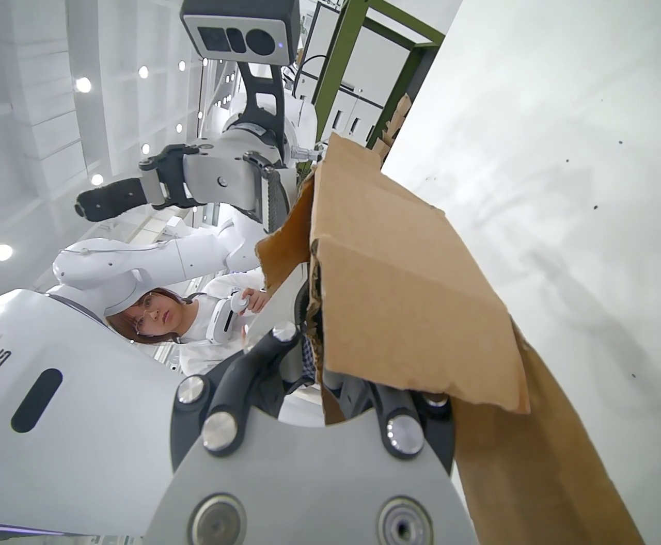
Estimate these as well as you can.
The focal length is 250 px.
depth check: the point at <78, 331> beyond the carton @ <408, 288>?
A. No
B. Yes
B
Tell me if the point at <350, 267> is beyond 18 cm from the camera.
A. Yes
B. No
B
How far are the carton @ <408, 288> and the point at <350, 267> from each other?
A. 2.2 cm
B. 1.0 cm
A
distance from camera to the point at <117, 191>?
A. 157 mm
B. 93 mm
A
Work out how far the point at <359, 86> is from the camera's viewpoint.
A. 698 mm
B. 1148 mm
B
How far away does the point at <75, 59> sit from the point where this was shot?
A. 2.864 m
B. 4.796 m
A
